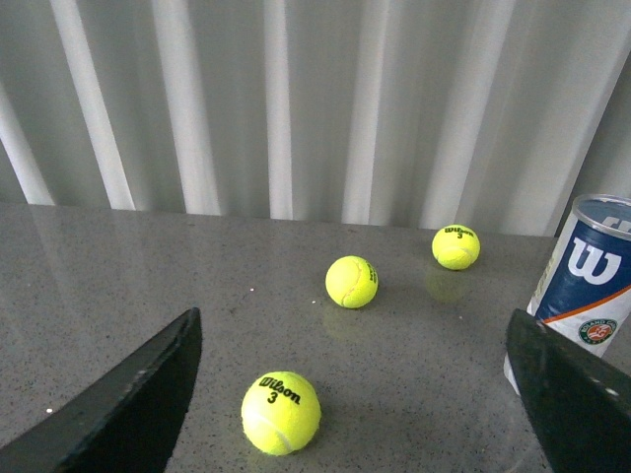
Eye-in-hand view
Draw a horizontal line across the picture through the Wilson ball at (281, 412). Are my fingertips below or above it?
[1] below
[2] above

2

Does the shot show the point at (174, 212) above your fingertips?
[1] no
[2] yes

2

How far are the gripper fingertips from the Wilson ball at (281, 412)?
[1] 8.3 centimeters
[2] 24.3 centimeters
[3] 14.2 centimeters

2

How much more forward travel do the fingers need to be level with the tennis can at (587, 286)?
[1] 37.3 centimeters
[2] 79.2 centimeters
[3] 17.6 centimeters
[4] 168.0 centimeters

3

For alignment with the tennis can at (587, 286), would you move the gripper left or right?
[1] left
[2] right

2

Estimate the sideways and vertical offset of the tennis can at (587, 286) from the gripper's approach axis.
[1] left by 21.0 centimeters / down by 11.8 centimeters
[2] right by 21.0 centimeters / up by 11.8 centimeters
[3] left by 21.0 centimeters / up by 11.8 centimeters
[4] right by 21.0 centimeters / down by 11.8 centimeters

4

